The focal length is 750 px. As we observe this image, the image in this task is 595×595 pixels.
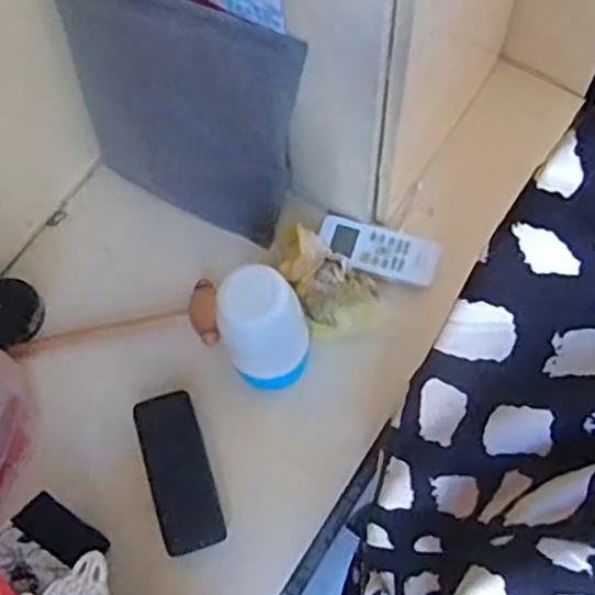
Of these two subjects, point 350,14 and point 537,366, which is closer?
point 537,366

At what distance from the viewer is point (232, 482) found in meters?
0.728

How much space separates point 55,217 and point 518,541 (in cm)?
76.0

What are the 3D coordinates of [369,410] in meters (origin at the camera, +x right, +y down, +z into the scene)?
(0.071, 0.111, 0.737)

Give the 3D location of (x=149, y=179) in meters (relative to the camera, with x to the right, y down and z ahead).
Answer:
(-0.160, -0.128, 0.830)

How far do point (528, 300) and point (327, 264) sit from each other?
553 mm

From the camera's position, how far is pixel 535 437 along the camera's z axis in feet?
0.730

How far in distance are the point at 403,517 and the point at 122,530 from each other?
0.497 m

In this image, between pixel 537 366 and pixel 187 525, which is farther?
pixel 187 525

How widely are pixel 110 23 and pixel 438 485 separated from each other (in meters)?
0.565

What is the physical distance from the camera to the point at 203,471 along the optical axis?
72.9cm

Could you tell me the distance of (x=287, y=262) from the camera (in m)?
0.801

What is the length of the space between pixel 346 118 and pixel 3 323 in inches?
16.05

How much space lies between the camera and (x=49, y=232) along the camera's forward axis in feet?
2.836

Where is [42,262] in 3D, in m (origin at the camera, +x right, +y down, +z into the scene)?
(-0.286, -0.039, 0.859)

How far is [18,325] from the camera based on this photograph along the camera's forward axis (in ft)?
2.605

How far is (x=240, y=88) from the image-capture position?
0.691 metres

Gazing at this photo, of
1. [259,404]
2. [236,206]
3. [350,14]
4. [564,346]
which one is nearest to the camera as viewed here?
[564,346]

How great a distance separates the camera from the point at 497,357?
0.237m

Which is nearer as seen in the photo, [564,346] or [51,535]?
[564,346]

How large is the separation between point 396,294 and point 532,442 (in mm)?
555

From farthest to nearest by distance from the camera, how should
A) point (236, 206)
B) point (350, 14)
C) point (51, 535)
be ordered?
point (236, 206)
point (51, 535)
point (350, 14)

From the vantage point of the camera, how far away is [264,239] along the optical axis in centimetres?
84.6
